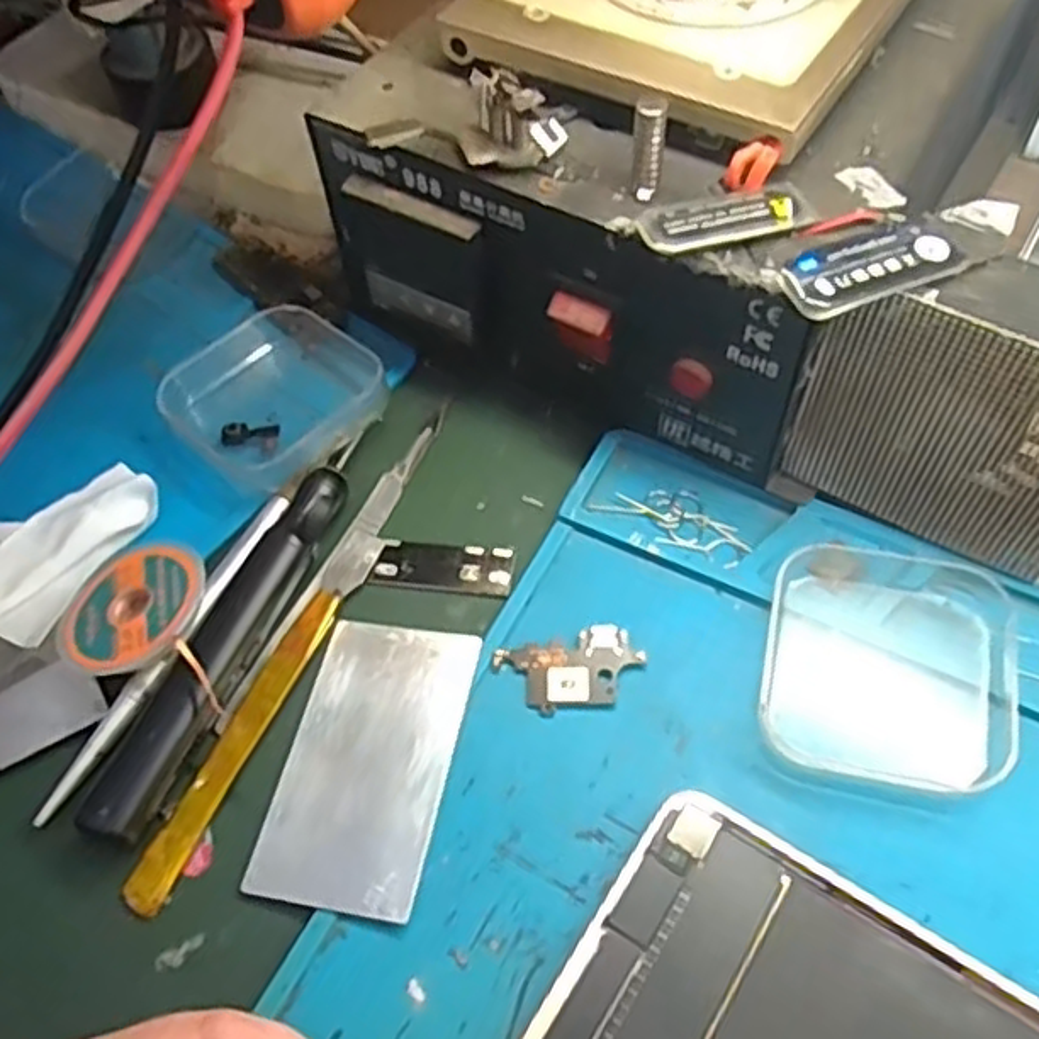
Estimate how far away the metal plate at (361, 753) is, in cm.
26.2
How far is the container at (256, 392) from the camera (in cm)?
32.6
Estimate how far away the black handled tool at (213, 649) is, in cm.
27.9
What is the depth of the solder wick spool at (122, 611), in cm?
28.0
